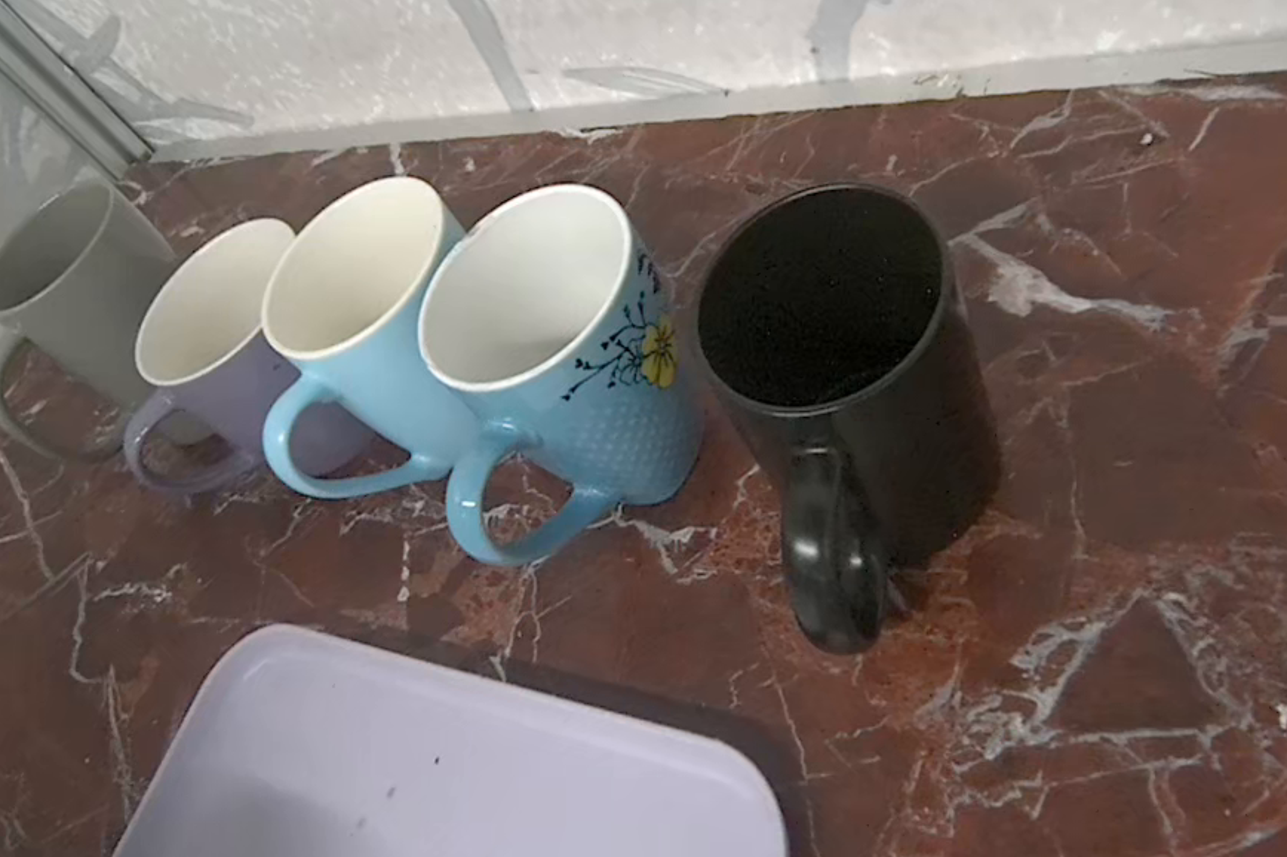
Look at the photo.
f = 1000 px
[request] If you spun the picture half a turn, which of the handle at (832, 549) or the black mug would sit higher in the frame?
[reply] The handle.
[request] Scrolling through this picture from its upper end, which of the handle or the black mug do you come across first?
[reply] The black mug.
